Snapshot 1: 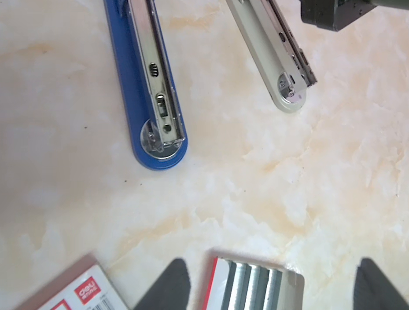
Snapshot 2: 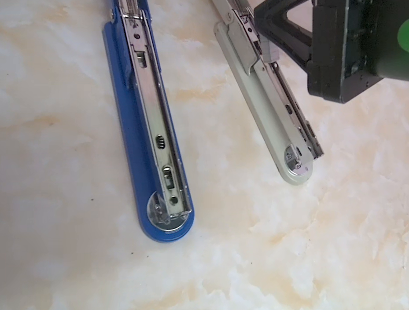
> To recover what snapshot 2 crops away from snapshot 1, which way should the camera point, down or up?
down
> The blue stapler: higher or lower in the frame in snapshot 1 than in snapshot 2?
higher
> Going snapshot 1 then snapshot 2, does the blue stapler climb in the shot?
no
